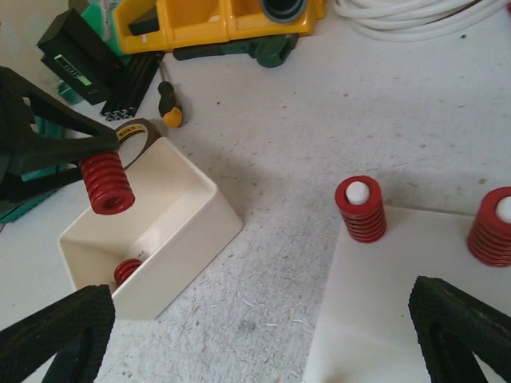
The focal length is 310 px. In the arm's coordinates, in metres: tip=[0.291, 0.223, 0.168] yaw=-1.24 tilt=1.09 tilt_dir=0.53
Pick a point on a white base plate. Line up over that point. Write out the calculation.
White base plate: at (364, 342)
Going straight down, the gripper lands at: (338, 351)
Offset right in the picture ~ 0.018 m
Offset up in the picture ~ 0.006 m
Picture right, in the arm's axes = (cos(yaw), sin(yaw)) = (cos(-1.24), sin(-1.24)) = (0.325, -0.946)
Picture up, in the arm's axes = (-sin(yaw), cos(yaw)) = (0.946, 0.325)
Move = offset right * picture right + offset up * picture up = 0.018 * (0.325, -0.946) + 0.006 * (0.946, 0.325) = (0.012, -0.015) m
Target = tip + move = (0.291, 0.223) + (0.012, -0.015) = (0.303, 0.208) m
Length of the move = sqrt(0.012**2 + (-0.015)**2) = 0.019 m
Already lined up (within 0.02 m)? 0.019 < 0.02, so yes
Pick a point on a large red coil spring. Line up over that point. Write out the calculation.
Large red coil spring: at (364, 219)
Going straight down, the gripper lands at: (338, 351)
Offset right in the picture ~ 0.034 m
Offset up in the picture ~ 0.074 m
Picture right, in the arm's axes = (cos(yaw), sin(yaw)) = (cos(-1.24), sin(-1.24)) = (0.325, -0.946)
Picture up, in the arm's axes = (-sin(yaw), cos(yaw)) = (0.946, 0.325)
Move = offset right * picture right + offset up * picture up = 0.034 * (0.325, -0.946) + 0.074 * (0.946, 0.325) = (0.081, -0.008) m
Target = tip + move = (0.291, 0.223) + (0.081, -0.008) = (0.372, 0.215) m
Length of the move = sqrt(0.081**2 + (-0.008)**2) = 0.081 m
Already lined up (within 0.02 m)? 0.081 >= 0.02, so no
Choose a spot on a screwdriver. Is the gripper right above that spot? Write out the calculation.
Screwdriver: at (169, 107)
Going straight down, the gripper lands at: (338, 351)
Offset right in the picture ~ -0.178 m
Offset up in the picture ~ 0.297 m
Picture right, in the arm's axes = (cos(yaw), sin(yaw)) = (cos(-1.24), sin(-1.24)) = (0.325, -0.946)
Picture up, in the arm's axes = (-sin(yaw), cos(yaw)) = (0.946, 0.325)
Move = offset right * picture right + offset up * picture up = -0.178 * (0.325, -0.946) + 0.297 * (0.946, 0.325) = (0.223, 0.265) m
Target = tip + move = (0.291, 0.223) + (0.223, 0.265) = (0.514, 0.488) m
Length of the move = sqrt(0.223**2 + 0.265**2) = 0.346 m
Lined up (within 0.02 m)? 0.346 >= 0.02, so no
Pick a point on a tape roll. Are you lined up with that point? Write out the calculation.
Tape roll: at (137, 127)
Going straight down, the gripper lands at: (338, 351)
Offset right in the picture ~ -0.242 m
Offset up in the picture ~ 0.295 m
Picture right, in the arm's axes = (cos(yaw), sin(yaw)) = (cos(-1.24), sin(-1.24)) = (0.325, -0.946)
Picture up, in the arm's axes = (-sin(yaw), cos(yaw)) = (0.946, 0.325)
Move = offset right * picture right + offset up * picture up = -0.242 * (0.325, -0.946) + 0.295 * (0.946, 0.325) = (0.200, 0.325) m
Target = tip + move = (0.291, 0.223) + (0.200, 0.325) = (0.491, 0.548) m
Length of the move = sqrt(0.200**2 + 0.325**2) = 0.382 m
Lined up (within 0.02 m)? 0.382 >= 0.02, so no
